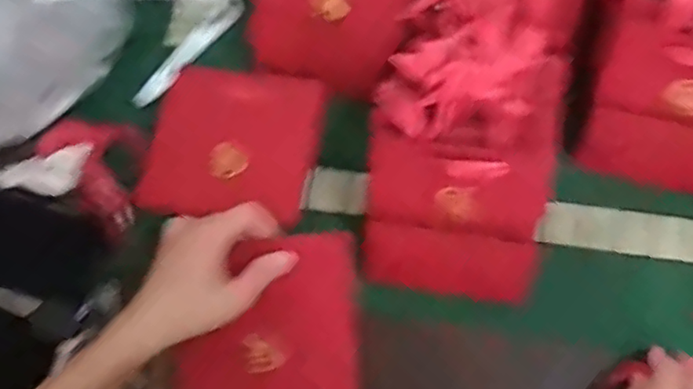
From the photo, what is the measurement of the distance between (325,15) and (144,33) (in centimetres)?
19.3

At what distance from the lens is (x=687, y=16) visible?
46.1cm

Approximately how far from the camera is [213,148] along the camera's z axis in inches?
22.06

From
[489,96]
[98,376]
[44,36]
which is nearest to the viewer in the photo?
[98,376]

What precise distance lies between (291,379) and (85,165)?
278 mm

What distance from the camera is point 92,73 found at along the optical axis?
575 millimetres

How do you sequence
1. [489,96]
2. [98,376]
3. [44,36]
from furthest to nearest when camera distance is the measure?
[44,36] → [489,96] → [98,376]

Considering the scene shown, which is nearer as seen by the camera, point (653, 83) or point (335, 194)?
point (653, 83)

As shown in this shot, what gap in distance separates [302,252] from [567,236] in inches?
9.29

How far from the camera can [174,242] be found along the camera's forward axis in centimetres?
46.4

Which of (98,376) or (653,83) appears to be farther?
(653,83)

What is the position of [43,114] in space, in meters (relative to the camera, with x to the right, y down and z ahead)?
(-0.273, -0.073, 0.572)

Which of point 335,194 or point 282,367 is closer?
point 282,367

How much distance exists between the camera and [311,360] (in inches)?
19.12

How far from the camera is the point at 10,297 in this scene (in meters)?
0.52

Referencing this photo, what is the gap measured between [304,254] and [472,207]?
13.9 centimetres

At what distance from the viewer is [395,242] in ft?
1.66

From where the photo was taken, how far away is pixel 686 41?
46.8 cm

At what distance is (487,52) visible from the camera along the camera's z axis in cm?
51.8

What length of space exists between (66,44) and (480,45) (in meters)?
0.35

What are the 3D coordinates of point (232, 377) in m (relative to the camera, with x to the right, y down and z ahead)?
(-0.088, 0.144, 0.481)

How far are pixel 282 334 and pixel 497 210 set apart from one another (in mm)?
198

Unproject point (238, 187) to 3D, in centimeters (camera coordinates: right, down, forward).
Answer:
(-9.8, -0.7, 56.4)
